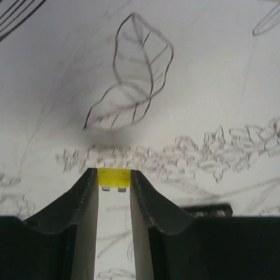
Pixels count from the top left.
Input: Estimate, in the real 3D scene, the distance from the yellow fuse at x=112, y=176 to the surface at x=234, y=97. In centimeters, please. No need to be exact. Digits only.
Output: 8
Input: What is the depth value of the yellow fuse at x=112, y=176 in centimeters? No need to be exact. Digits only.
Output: 14
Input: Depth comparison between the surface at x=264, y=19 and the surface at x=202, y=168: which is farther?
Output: surface at x=202, y=168
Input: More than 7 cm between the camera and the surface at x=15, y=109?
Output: Yes
